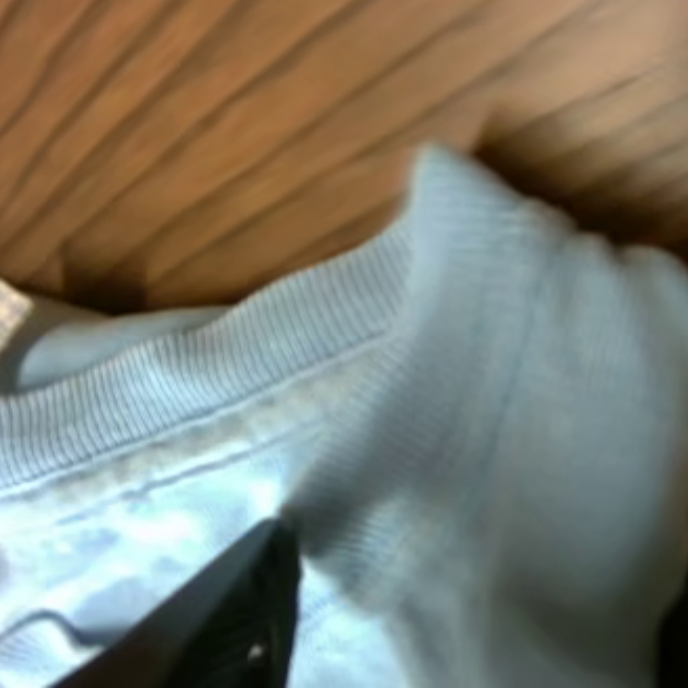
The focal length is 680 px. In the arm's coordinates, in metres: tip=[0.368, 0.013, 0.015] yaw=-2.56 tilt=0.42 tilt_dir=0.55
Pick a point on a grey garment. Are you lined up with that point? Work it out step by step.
Grey garment: pixel (464, 397)
Going straight down, the gripper lands at: (441, 557)
Offset right in the image ≈ -0.001 m
Offset up in the image ≈ 0.021 m
Image right, in the arm's axes = (cos(yaw), sin(yaw)) = (cos(-2.56), sin(-2.56)) = (-0.836, -0.549)
Image up, in the arm's axes = (-sin(yaw), cos(yaw)) = (0.549, -0.836)
Move = offset right × image right + offset up × image up = -0.001 × (-0.836, -0.549) + 0.021 × (0.549, -0.836) = (0.012, -0.017) m
Target = tip + move = (0.368, 0.013) + (0.012, -0.017) = (0.380, -0.004) m
Distance to move = √(0.012² + (-0.017)²) = 0.021 m
Lined up (within 0.02 m)? 0.021 ≥ 0.02, so no
